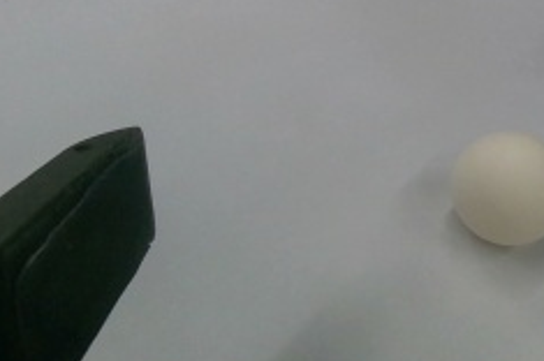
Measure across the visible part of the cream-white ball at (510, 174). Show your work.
Real size ≈ 3.7 cm
Edge pixels: (510, 133), (510, 244)
Apparent size = 244 − 133 = 111 px
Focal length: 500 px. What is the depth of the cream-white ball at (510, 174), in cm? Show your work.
Depth = focal length × real size ÷ apparent size = 500 × 3.7 ÷ 111 = 16.7 cm
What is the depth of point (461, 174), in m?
0.173
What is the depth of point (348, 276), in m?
0.167
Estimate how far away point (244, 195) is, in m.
0.191
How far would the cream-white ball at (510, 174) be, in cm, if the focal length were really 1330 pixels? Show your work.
Depth = focal length × real size ÷ apparent size = 1330 × 3.7 ÷ 111 = 44.3 cm
